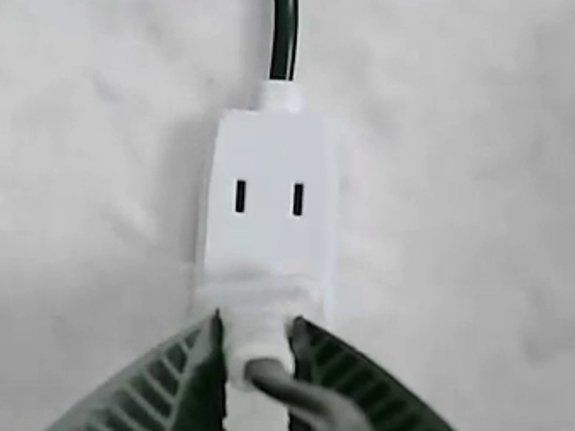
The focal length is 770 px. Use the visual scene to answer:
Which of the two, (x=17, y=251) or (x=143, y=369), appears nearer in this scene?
(x=143, y=369)

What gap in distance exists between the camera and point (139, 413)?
0.10 metres

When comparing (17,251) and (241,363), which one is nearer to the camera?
(241,363)

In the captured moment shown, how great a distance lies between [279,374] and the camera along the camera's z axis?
11.8 centimetres

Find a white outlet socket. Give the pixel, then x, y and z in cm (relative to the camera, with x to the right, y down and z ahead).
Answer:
(270, 192), at (-0.4, -0.5, 16.7)

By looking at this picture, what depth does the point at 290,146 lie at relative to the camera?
169 millimetres

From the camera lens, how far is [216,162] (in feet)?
0.55

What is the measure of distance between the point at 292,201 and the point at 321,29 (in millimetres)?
41

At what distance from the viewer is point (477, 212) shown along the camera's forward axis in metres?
0.18

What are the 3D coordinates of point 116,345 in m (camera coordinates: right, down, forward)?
(-0.039, 0.029, 0.174)

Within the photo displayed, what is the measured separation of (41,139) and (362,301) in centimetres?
8.1

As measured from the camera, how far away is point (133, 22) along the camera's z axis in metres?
0.17

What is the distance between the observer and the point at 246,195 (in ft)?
0.55

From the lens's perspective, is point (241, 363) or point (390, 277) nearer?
point (241, 363)

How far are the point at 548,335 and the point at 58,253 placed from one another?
0.11 metres

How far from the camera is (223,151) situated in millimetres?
168

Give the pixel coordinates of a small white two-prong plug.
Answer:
(253,343)

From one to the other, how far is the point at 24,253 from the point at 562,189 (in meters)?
0.12

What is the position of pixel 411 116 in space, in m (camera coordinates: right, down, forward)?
(0.028, -0.023, 0.176)
